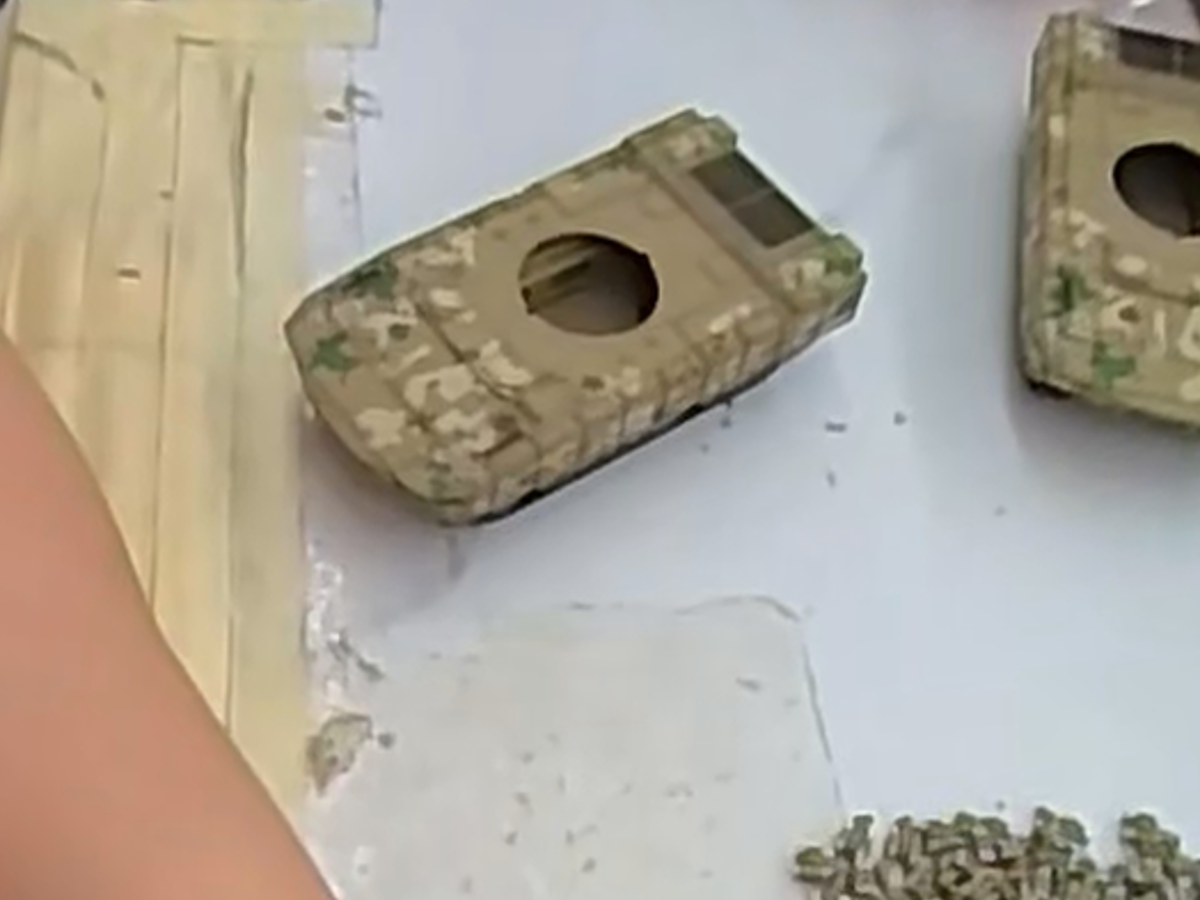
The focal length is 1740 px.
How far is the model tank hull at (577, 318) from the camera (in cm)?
31.1
